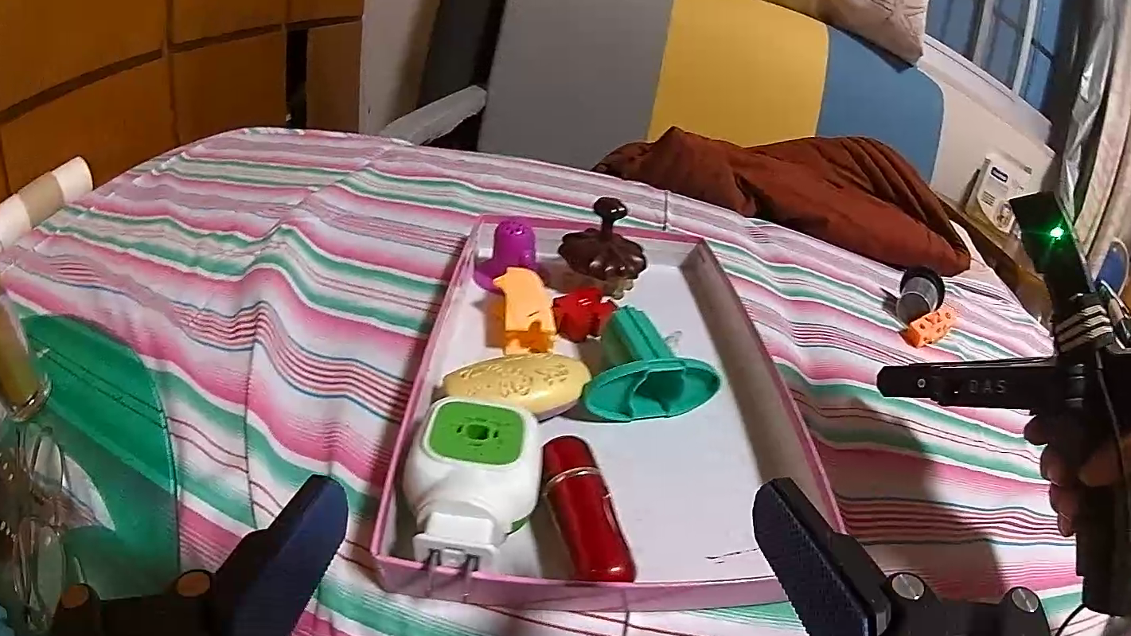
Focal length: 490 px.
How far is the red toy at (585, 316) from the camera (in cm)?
33.0
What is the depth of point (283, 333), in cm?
26.9
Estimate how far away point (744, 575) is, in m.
0.184
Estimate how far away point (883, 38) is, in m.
0.802
